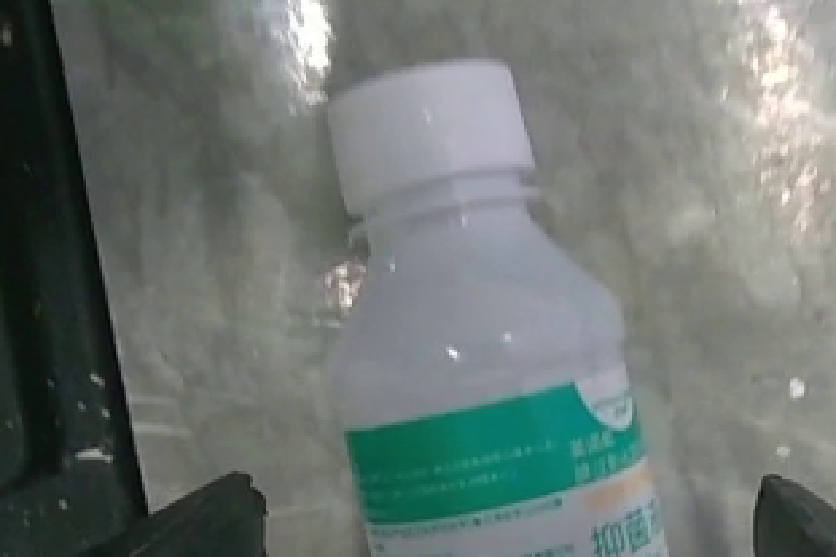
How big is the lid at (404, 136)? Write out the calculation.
True span ≈ 2.7 cm
Edges: (338, 155), (519, 105)
Span in pixels = sqrt((519 - 338)^2 + (155 - 105)^2) = 188 px
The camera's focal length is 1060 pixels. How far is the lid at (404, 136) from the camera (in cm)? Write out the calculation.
Depth = focal length * true span / span in pixels = 1060 * 2.7 / 188 = 15.2 cm
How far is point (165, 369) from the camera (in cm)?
18.8
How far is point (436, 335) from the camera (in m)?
0.143
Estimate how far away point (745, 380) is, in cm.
18.2
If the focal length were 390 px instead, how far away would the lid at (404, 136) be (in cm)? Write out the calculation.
Depth = focal length * true span / span in pixels = 390 * 2.7 / 188 = 5.6 cm
